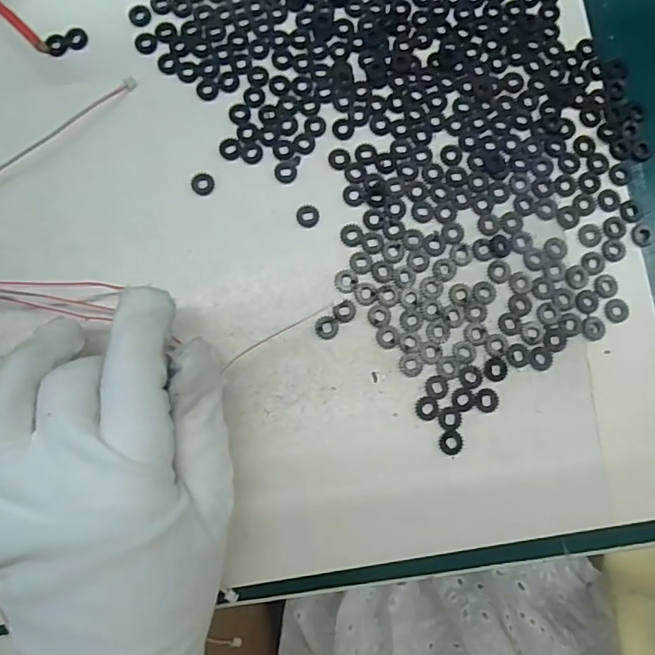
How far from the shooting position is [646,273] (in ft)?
0.782

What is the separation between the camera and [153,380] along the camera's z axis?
0.183m

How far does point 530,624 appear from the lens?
0.256 metres

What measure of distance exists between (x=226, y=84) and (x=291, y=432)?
168 mm

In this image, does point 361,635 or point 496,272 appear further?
point 361,635

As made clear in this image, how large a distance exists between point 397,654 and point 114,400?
0.236 metres

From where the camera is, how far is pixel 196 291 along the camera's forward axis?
0.768 ft

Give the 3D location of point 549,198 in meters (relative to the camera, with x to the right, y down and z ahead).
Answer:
(0.105, -0.061, 0.241)

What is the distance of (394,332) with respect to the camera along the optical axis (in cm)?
23.2

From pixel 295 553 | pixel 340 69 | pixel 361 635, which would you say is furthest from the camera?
pixel 361 635

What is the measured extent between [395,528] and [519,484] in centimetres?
5.8

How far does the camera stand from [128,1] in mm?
250

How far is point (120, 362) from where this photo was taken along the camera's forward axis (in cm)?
18.3

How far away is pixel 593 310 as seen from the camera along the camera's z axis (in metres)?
0.233

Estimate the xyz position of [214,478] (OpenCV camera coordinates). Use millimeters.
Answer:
(-43, 57, 192)

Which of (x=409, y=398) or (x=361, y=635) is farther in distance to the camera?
(x=361, y=635)

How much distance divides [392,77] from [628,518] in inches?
9.01

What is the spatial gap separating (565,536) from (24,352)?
0.235 meters

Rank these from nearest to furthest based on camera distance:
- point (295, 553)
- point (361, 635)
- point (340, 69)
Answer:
1. point (295, 553)
2. point (340, 69)
3. point (361, 635)

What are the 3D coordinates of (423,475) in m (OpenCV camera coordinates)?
(0.042, 0.065, 0.224)

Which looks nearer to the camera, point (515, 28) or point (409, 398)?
point (409, 398)

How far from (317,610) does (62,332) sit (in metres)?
0.262

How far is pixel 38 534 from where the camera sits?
6.37 inches
